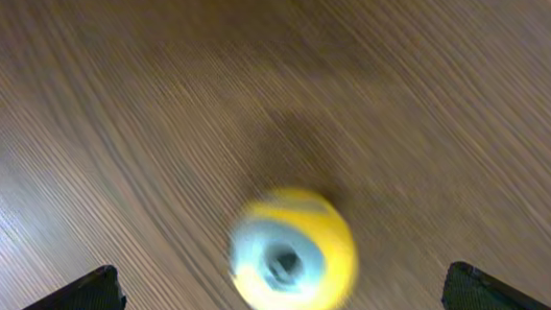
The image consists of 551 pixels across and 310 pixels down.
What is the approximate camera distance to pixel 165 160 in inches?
8.04

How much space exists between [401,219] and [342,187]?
3.9 centimetres

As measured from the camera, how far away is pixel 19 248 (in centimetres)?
19.8

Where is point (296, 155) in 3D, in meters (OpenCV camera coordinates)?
(0.013, 0.000, 0.203)

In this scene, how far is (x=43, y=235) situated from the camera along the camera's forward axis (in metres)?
0.199

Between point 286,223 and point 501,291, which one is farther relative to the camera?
point 286,223

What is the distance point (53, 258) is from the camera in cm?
19.6

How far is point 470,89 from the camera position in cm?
20.5

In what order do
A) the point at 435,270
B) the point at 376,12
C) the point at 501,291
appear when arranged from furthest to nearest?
the point at 376,12 → the point at 435,270 → the point at 501,291

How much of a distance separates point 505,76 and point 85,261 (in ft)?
0.905

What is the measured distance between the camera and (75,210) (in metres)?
0.201

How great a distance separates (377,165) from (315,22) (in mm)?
98

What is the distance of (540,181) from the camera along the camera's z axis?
0.195 metres

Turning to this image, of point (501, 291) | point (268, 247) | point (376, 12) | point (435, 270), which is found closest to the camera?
point (501, 291)

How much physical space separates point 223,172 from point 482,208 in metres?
0.154

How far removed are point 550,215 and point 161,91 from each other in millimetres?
245

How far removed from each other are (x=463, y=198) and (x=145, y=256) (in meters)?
0.189

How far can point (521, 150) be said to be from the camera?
19.8cm

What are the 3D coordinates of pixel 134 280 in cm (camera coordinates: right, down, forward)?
(-8.0, 7.1, 19.3)

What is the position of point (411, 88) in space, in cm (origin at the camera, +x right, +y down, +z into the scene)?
(8.4, -4.1, 20.6)

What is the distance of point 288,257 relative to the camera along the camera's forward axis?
13.7cm

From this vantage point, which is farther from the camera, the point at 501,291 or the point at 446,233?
the point at 446,233

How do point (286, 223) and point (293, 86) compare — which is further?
point (293, 86)
